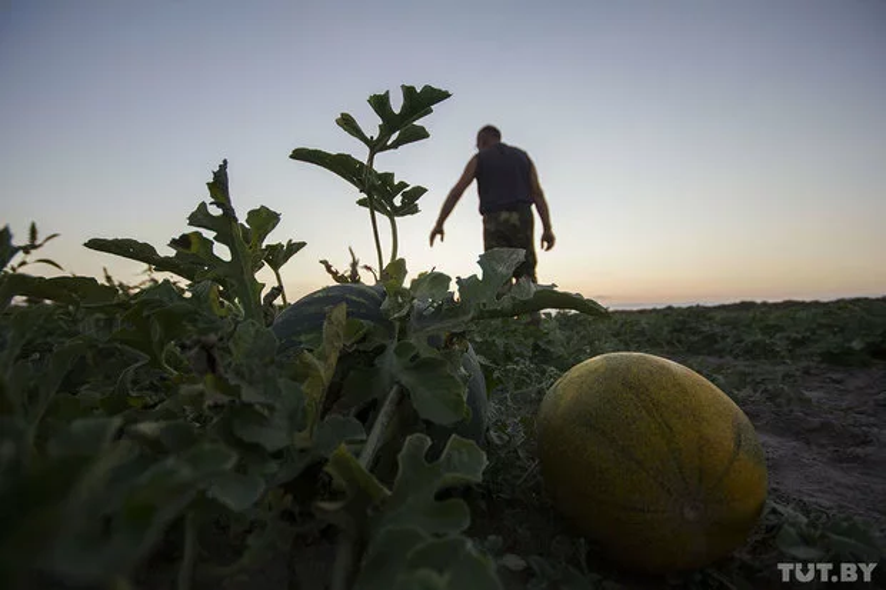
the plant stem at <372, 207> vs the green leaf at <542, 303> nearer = The green leaf
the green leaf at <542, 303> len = 0.155 m
